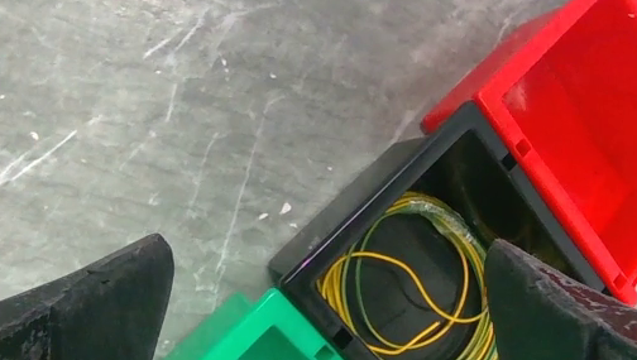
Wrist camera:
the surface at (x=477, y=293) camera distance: 327 mm.
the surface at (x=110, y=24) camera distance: 273 mm.
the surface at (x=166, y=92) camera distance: 281 mm.
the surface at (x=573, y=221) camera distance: 258 mm.
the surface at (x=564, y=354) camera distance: 92 mm.
